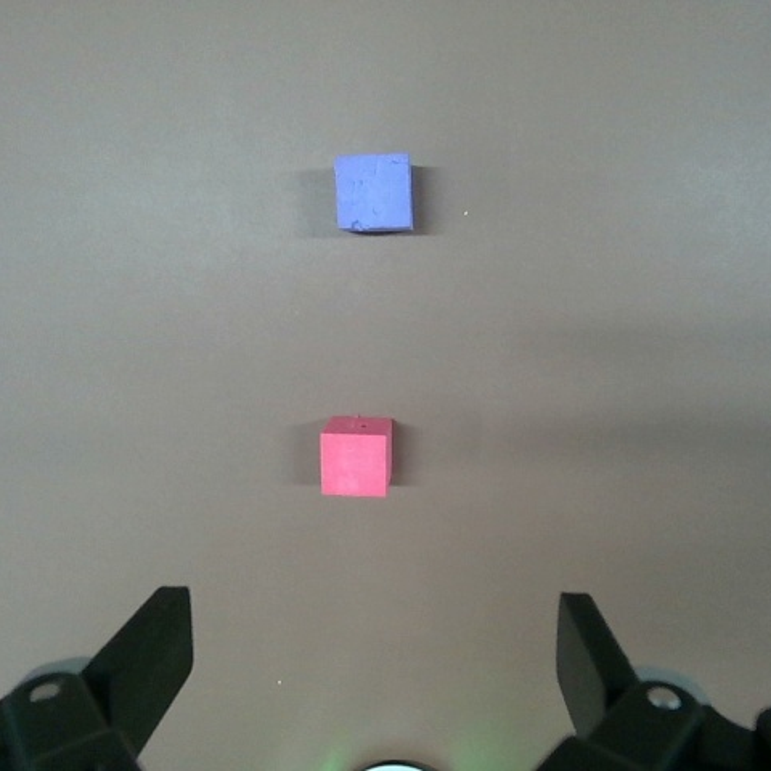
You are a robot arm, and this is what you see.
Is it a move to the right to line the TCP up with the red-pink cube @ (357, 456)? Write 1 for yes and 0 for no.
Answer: 0
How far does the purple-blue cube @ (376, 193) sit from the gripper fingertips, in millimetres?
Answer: 418 mm
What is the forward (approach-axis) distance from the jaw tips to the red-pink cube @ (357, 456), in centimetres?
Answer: 39.9 cm
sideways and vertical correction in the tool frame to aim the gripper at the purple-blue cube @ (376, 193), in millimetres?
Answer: left: 22 mm, up: 195 mm
